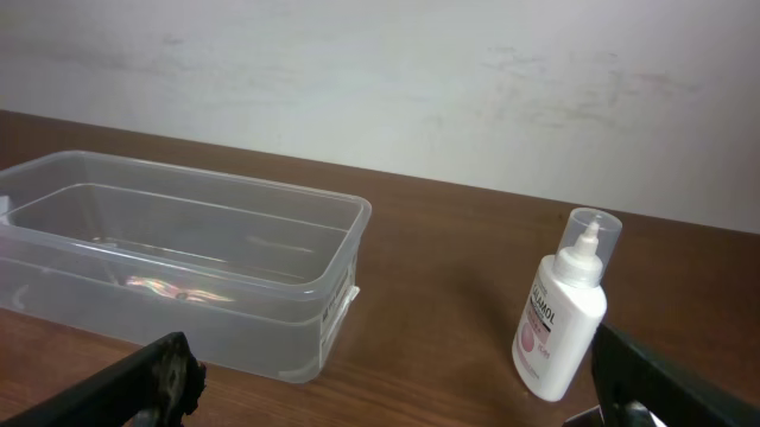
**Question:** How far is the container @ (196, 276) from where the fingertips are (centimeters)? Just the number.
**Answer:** 19.2

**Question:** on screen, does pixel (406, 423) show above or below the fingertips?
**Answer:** below

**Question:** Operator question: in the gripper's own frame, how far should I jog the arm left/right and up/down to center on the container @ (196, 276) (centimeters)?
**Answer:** left: 11.7, then down: 7.0

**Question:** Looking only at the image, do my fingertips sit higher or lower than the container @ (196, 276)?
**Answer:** lower

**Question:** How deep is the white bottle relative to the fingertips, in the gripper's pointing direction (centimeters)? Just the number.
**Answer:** 12.3

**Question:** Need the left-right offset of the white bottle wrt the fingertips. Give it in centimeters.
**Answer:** right: 11.8

